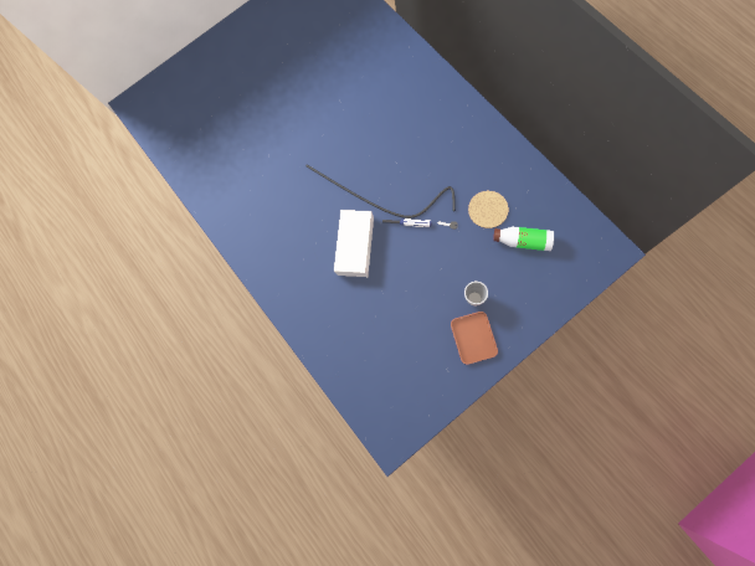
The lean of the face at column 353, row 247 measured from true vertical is 90°.
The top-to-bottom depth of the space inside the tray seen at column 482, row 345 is 0.9 centimeters.
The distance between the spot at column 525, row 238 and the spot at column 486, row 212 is 12.2 centimeters.
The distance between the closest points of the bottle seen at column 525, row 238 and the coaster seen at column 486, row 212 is 1.7 centimeters.
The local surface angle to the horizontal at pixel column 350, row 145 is 0°.
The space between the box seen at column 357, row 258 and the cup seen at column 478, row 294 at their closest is 22.9 centimeters.
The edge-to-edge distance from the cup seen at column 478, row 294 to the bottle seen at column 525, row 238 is 11.6 centimeters.
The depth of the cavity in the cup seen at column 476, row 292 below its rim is 6.4 centimeters.
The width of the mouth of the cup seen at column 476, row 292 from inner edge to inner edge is 4.6 centimeters.
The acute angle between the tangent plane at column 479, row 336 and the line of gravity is 90°.
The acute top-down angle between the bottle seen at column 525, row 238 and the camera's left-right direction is 9°.
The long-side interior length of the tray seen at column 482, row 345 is 10.0 centimeters.
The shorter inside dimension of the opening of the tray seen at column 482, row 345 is 7.8 centimeters.
